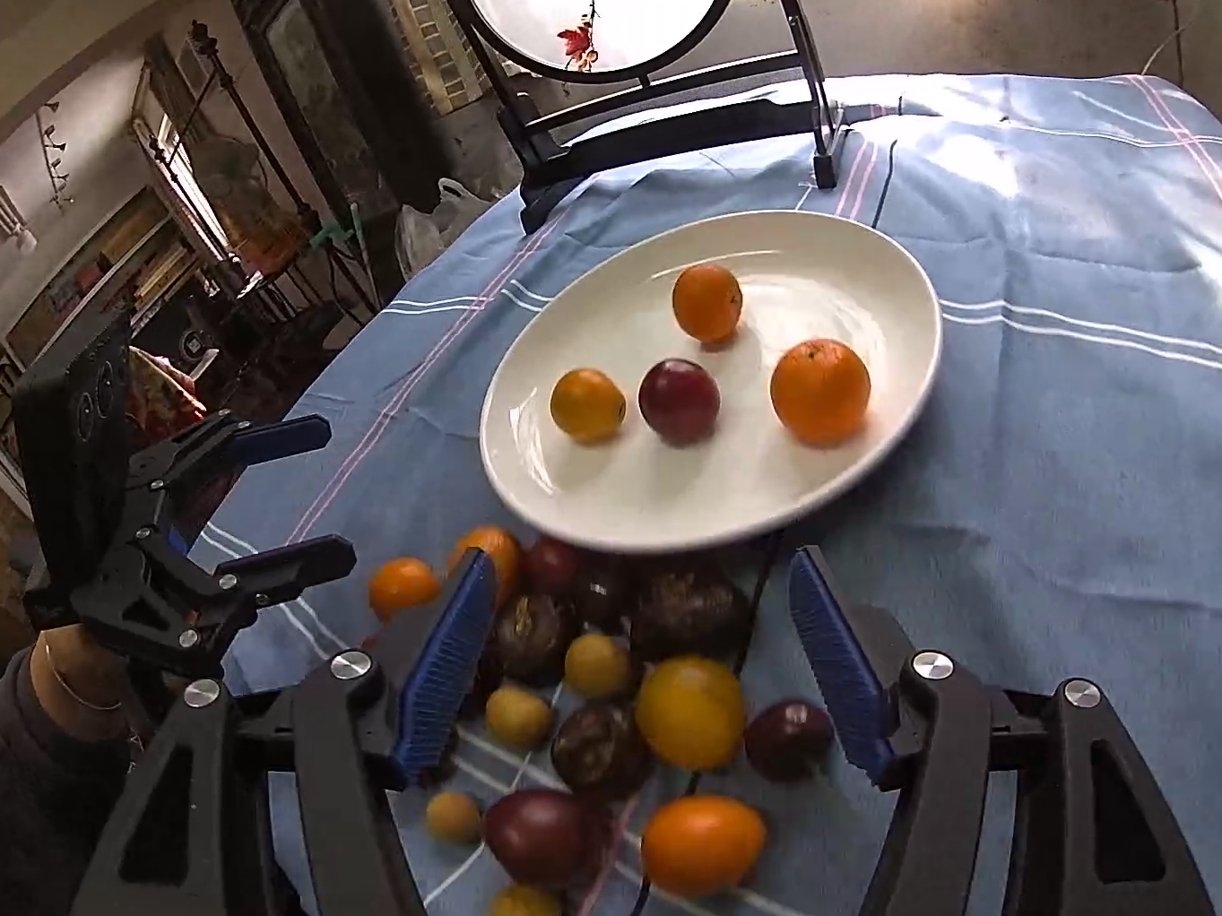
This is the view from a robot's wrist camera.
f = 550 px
Weighing the white oval plate at pixel (819, 275) against the orange at pixel (819, 381) for camera distance, the nearer is the orange.
The real-world distance between the white oval plate at pixel (819, 275) and the yellow-green fruit at pixel (519, 716) is approximately 28.6 centimetres.
The estimated width of the orange at pixel (819, 381) is 4.4 centimetres.
